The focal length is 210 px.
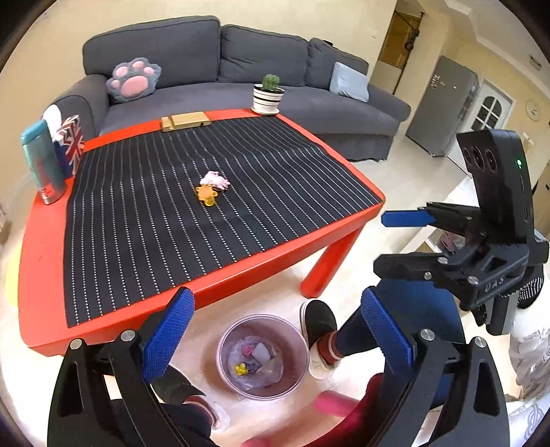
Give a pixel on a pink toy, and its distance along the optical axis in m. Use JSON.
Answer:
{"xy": [214, 179], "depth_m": 0.331}

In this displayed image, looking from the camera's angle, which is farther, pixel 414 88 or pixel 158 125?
pixel 414 88

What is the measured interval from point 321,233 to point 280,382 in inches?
17.85

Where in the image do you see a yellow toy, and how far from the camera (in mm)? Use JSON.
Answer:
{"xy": [206, 195], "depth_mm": 306}

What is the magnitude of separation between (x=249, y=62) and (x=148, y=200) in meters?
1.198

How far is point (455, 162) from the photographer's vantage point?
115.40 inches

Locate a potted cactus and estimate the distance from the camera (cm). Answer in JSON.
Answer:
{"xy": [268, 94], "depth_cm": 55.3}

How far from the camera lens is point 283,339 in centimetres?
51.1

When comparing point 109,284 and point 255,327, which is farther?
point 255,327

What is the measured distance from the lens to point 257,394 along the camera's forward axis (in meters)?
0.427

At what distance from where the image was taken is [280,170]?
409mm

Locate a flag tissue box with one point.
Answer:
(72, 143)

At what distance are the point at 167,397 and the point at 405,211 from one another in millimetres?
652

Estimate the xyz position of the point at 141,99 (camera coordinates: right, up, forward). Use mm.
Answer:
(-622, 588, 732)

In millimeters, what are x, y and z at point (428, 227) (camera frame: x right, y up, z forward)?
(682, -12, 775)

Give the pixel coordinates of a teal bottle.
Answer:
[42, 162]

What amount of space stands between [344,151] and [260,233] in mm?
1313

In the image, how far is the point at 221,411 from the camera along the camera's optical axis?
39.7 centimetres

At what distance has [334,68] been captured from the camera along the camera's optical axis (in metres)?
1.280

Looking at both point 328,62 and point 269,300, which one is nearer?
point 269,300

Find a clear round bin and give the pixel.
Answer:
(263, 357)

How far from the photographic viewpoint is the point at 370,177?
1.466 m

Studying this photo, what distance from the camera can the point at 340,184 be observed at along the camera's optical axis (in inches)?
16.59
